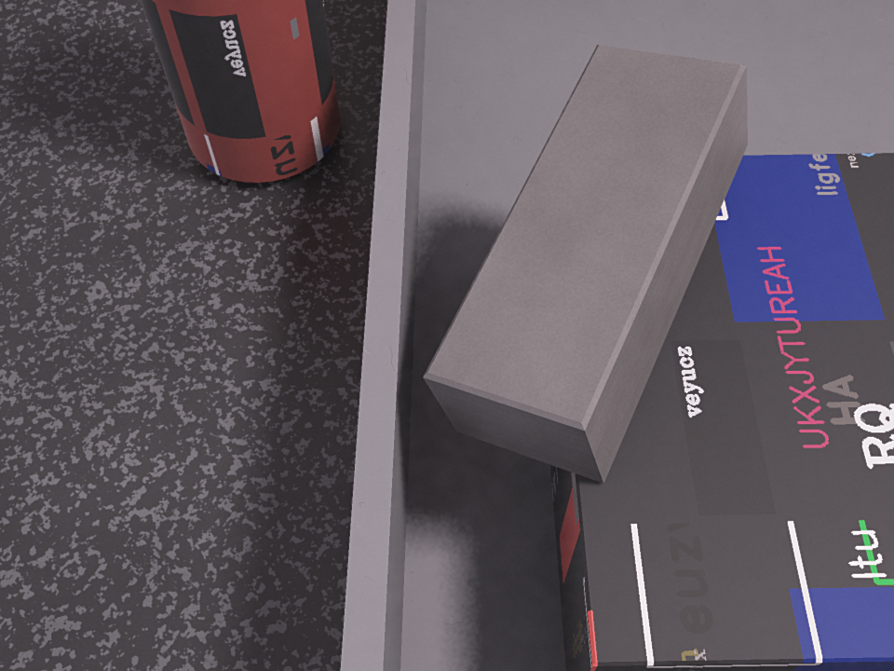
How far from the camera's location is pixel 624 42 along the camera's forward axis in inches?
17.35

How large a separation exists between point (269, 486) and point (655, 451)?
0.444 ft

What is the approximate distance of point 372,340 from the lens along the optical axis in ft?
0.895

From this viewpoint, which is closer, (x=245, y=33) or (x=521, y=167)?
(x=245, y=33)

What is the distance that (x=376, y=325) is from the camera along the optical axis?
10.85 inches

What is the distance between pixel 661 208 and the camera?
25.9 cm

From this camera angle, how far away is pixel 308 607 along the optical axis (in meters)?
0.308

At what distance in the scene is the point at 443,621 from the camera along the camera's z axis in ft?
0.993

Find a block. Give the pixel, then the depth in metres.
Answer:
(594, 259), 0.256 metres

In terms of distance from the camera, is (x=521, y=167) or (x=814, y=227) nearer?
(x=814, y=227)

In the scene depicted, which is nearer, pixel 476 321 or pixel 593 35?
pixel 476 321

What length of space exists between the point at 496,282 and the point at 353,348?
111mm

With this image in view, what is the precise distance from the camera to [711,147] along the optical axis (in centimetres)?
26.7

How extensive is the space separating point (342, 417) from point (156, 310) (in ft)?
0.285

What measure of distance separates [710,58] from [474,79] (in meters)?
0.107

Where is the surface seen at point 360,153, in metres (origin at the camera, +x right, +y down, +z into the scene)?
(-0.037, -0.078, 0.410)

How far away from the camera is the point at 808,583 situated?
0.815 ft

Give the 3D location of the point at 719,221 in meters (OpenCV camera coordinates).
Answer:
(0.088, -0.037, 0.311)
